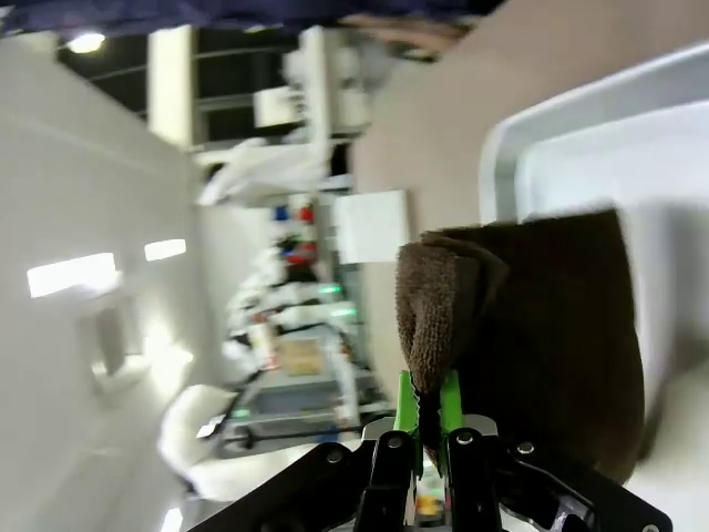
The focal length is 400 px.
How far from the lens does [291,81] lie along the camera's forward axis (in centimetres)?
498.7

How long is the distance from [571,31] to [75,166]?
3.101m

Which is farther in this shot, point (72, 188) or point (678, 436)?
point (72, 188)

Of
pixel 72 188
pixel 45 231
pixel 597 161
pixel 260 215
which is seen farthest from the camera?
pixel 260 215

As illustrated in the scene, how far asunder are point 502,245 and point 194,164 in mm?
6329

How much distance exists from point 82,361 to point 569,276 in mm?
2852

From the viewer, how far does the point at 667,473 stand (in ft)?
0.485

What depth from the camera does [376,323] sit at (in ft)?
3.070

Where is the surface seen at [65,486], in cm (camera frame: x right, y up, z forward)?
(-162.8, -119.7, 169.2)

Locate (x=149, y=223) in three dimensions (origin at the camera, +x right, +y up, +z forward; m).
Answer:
(-2.083, 0.571, 3.848)

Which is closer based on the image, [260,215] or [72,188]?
[72,188]

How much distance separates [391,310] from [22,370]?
2.013m

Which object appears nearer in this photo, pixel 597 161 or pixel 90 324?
pixel 597 161

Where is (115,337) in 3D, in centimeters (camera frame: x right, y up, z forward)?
(-184.0, -46.9, 281.2)

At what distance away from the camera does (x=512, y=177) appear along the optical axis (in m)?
0.286

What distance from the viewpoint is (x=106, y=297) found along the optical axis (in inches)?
108.16

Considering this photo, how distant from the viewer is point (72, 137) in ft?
7.547

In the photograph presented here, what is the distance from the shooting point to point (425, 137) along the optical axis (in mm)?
478

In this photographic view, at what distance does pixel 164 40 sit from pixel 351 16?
6064 mm

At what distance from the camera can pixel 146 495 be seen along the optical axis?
2657 millimetres

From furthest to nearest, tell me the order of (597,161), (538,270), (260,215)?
1. (260,215)
2. (597,161)
3. (538,270)

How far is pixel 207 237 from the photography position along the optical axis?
5889mm

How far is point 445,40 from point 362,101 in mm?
4298
